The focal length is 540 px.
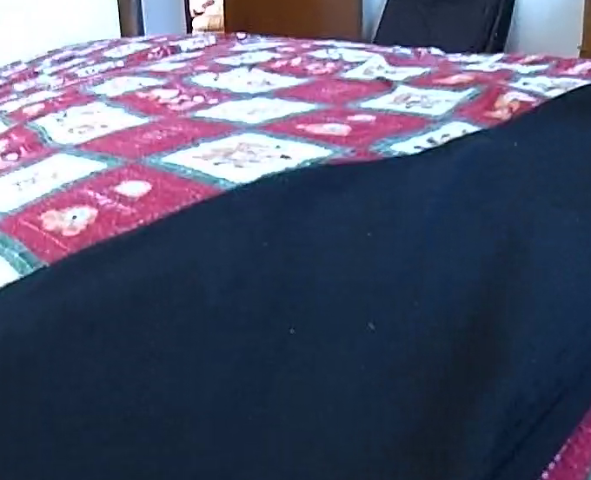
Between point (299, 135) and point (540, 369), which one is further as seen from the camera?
point (299, 135)

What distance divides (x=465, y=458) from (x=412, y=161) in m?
0.147

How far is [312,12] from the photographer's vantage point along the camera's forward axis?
8.663ft

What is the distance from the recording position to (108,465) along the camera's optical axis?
0.357 ft

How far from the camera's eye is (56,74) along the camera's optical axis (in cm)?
88.8

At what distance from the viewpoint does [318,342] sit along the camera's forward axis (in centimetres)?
14.0

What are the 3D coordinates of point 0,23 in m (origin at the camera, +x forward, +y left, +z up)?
(1.972, 1.288, 1.043)

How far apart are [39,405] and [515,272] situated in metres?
0.149

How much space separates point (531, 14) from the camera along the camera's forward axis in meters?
1.947

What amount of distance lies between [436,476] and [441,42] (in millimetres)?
2262

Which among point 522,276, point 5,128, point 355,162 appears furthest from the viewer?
point 5,128

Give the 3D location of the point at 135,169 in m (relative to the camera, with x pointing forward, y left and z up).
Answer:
(0.313, 0.097, 0.046)

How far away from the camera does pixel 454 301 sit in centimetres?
15.4

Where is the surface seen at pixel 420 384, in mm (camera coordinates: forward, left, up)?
(131, -32, -37)

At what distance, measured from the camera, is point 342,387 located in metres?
0.129

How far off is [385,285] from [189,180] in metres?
0.160

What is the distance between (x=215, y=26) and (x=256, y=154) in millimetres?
4540

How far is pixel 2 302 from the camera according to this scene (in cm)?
15.6

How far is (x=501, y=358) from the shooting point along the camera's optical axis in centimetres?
13.9

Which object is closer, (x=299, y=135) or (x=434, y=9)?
(x=299, y=135)

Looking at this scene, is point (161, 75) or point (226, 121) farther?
point (161, 75)

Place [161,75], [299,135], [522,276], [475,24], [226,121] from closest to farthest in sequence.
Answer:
[522,276] → [299,135] → [226,121] → [161,75] → [475,24]

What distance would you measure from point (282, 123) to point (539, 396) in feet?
0.984
